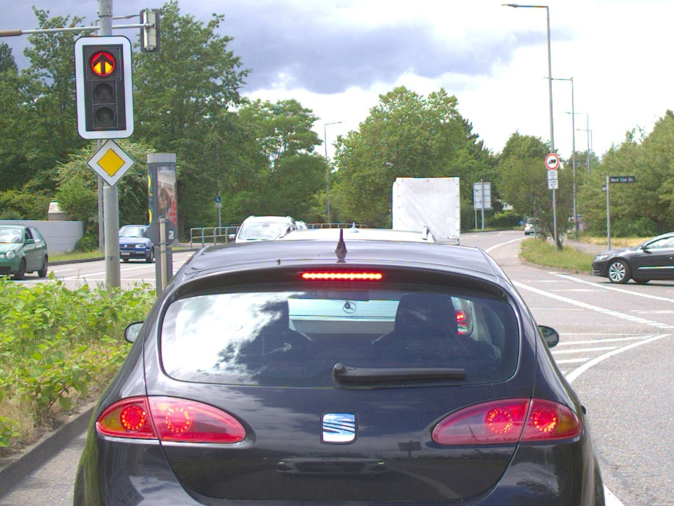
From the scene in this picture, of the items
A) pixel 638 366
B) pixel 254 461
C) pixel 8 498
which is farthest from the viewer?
pixel 638 366

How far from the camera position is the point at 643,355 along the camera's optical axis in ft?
62.1

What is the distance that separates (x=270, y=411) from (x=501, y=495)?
73 centimetres

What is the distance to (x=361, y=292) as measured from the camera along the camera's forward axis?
5234 millimetres

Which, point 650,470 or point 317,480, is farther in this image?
point 650,470

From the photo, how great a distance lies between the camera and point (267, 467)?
478cm

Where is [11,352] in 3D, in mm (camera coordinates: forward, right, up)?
(13358, -2688, -817)

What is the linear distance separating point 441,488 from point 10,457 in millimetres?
5050

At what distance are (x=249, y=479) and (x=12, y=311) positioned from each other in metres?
10.9

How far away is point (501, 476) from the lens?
484cm

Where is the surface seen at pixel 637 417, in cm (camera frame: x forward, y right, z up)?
(1298, 242, -131)

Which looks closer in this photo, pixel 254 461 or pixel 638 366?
pixel 254 461

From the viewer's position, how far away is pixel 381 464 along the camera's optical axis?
481 cm

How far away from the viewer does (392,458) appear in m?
4.81

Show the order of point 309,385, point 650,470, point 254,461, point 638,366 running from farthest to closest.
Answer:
point 638,366 > point 650,470 > point 309,385 > point 254,461

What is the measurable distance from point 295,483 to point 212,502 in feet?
0.85

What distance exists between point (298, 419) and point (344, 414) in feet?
0.77

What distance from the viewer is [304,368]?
548cm

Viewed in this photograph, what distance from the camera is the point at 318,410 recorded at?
4.87m

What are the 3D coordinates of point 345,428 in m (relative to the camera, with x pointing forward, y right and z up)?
(4.83, 0.02, -0.52)

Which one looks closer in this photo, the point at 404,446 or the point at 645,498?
the point at 404,446

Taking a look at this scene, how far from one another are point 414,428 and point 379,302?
0.61 m

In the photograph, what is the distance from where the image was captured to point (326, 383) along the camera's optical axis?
214 inches
